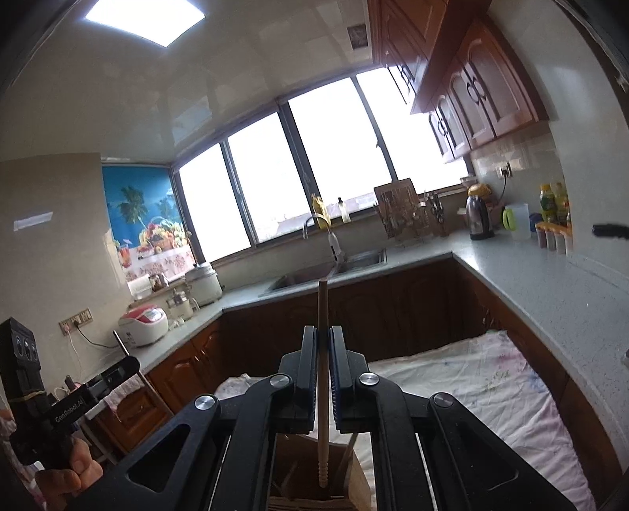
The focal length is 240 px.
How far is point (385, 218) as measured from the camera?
1.500 meters

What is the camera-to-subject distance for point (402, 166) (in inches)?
68.42

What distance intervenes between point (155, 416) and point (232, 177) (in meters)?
1.981

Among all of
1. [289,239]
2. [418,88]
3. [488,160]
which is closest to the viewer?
[418,88]

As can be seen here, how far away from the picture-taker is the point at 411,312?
1216mm

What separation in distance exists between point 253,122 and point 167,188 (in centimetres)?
108.9

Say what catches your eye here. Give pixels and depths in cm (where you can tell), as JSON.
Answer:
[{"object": "holder", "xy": [358, 485]}, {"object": "floral cloth", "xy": [473, 378], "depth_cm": 36.5}]

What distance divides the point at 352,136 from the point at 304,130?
0.407 meters

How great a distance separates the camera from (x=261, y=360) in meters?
1.506

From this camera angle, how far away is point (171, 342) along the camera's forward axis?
3.623 ft

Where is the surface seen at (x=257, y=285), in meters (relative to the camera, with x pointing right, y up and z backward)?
(-0.460, -0.238, -1.907)

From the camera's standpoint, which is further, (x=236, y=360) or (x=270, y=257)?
(x=270, y=257)

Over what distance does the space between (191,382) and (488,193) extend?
2130 mm

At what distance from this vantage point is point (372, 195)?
5.913 feet

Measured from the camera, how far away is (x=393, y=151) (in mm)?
1730

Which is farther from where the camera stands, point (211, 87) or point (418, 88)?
point (211, 87)

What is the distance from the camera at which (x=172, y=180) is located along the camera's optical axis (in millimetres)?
2186

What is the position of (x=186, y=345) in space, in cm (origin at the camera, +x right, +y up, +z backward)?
(-71.2, -48.7, -114.5)
